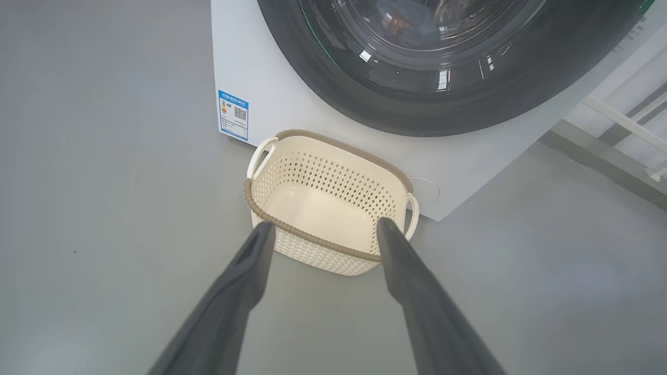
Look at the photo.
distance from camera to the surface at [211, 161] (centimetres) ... 52.6
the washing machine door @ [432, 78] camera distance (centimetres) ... 38.0
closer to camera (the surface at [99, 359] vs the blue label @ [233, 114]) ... surface at [99, 359]
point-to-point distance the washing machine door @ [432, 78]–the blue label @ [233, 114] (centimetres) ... 37.5
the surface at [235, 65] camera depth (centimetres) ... 43.0
